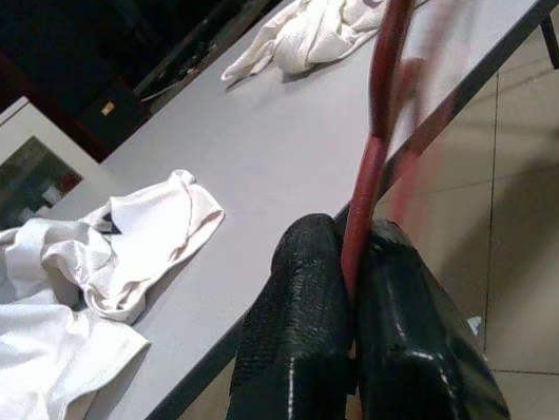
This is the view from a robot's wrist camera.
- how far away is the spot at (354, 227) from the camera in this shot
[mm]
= 73
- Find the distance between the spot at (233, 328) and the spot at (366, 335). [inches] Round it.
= 8
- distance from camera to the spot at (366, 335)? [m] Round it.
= 0.06
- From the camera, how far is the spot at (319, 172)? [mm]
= 325
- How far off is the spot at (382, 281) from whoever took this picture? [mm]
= 65
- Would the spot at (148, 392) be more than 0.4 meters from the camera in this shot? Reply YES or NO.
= NO
